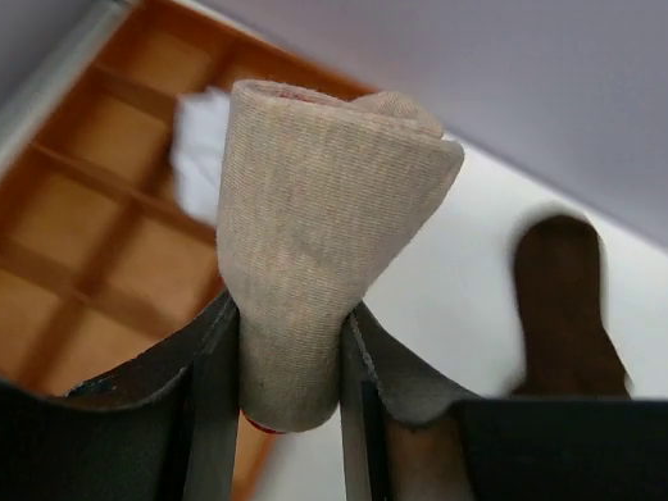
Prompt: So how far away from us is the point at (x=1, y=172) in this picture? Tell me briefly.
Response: Measured from the camera, the point at (x=1, y=172) is 0.369 m away.

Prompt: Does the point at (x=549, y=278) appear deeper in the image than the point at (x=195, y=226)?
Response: yep

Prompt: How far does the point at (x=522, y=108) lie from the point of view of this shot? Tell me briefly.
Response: From the lens, the point at (x=522, y=108) is about 0.429 m away.

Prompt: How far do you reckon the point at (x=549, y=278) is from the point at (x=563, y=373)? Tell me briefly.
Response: From the point at (x=549, y=278) to the point at (x=563, y=373) it is 0.081 m.

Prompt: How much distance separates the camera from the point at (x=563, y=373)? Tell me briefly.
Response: From where the picture was taken, the point at (x=563, y=373) is about 0.415 m away.

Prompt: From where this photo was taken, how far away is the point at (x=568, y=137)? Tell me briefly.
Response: Measured from the camera, the point at (x=568, y=137) is 0.437 m away.

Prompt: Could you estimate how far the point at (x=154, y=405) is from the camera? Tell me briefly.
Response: Looking through the camera, the point at (x=154, y=405) is about 0.066 m away.

